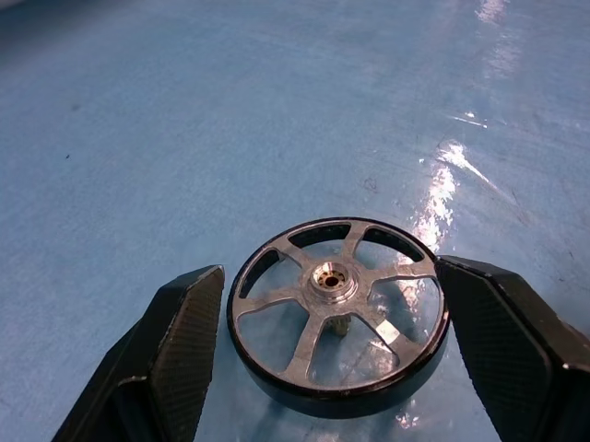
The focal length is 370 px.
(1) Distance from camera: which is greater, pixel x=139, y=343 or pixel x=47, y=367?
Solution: pixel x=47, y=367
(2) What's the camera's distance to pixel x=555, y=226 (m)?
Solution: 0.178
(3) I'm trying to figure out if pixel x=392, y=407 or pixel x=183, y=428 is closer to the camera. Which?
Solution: pixel x=183, y=428
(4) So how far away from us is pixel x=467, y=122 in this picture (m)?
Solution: 0.240
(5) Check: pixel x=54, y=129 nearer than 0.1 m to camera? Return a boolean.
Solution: False
